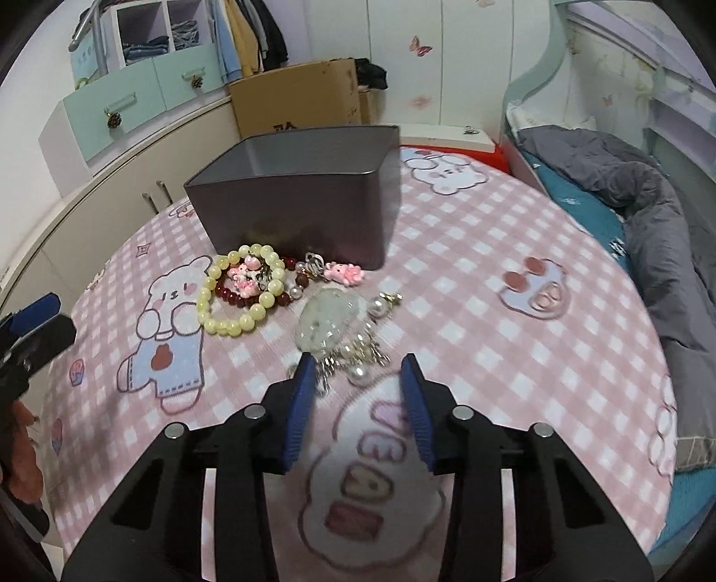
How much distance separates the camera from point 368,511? approximately 3.5 inches
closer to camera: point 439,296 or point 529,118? point 439,296
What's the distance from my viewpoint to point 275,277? approximately 6.4 inches
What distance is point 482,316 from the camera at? approximately 5.8 inches
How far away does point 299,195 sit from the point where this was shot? approximately 5.8 inches
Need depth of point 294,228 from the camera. approximately 6.6 inches
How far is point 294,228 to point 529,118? approximately 63.1 inches
